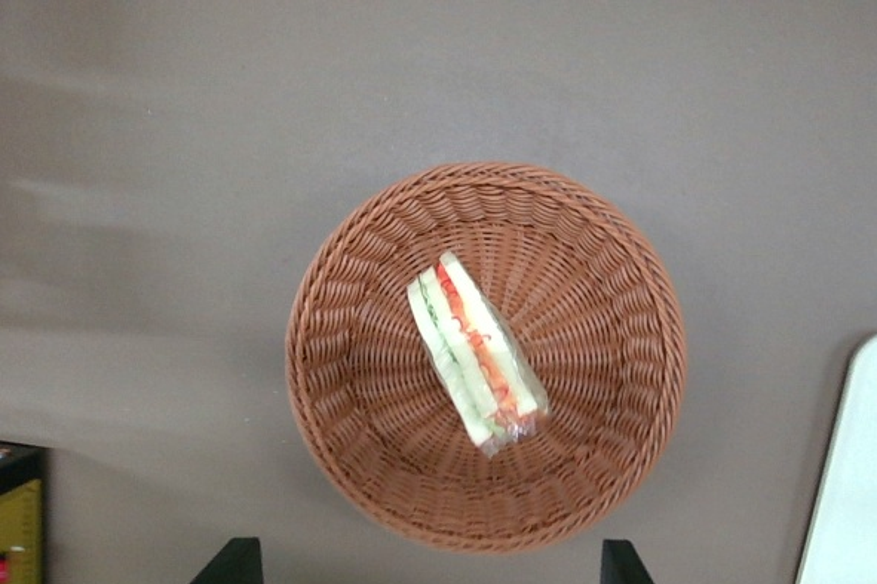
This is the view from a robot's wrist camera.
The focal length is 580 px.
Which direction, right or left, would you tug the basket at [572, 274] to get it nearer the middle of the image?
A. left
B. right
A.
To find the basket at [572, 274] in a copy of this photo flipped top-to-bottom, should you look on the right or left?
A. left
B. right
B.
